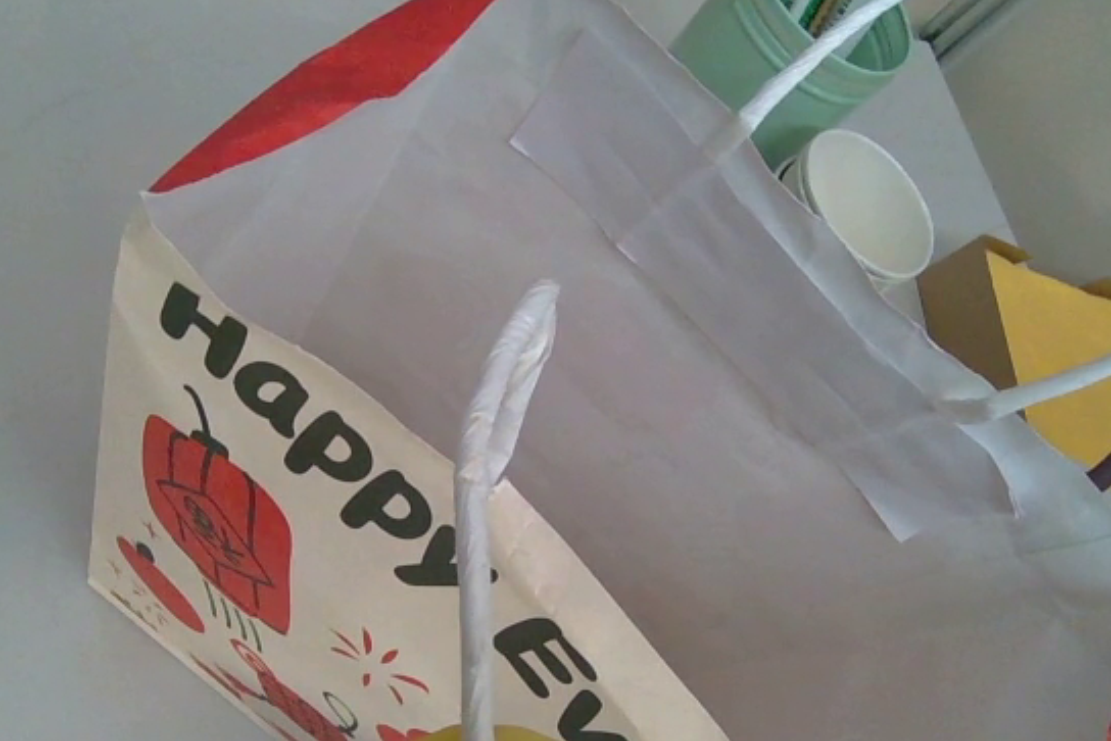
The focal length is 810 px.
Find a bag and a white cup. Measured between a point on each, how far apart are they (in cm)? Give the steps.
Bag: pixel (736, 425), depth ≈ 22.8 cm
White cup: pixel (844, 176), depth ≈ 41.0 cm
Offset in the image plane ≈ 18.1 cm
Depth offset = 41.0 - 22.8 = 18.2 cm
Total distance = √(offset in the image plane² + depth offset²) = √(18.1² + 18.2²) = 25.7 cm
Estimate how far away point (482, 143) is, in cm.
20.1
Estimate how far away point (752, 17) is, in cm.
40.3
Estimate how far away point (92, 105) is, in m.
0.399
